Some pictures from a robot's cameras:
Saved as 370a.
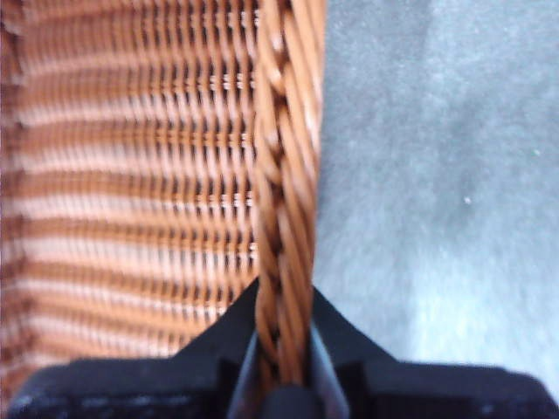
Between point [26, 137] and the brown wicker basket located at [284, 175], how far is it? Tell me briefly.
The distance is about 5.9 inches.
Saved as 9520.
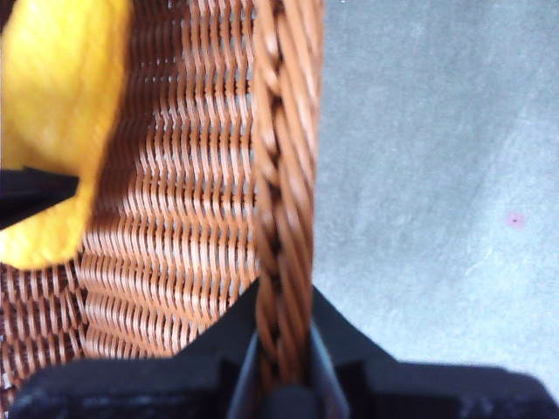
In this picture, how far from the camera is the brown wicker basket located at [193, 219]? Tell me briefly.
Approximately 7.3 inches.
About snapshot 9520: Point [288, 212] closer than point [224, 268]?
Yes.
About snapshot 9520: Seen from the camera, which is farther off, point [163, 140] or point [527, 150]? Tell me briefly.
Point [527, 150], I'd say.
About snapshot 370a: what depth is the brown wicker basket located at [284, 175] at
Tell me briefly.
3.5 inches, roughly.
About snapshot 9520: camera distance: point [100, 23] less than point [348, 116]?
Yes.
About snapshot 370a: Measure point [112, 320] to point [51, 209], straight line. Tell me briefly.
Around 2.3 inches.
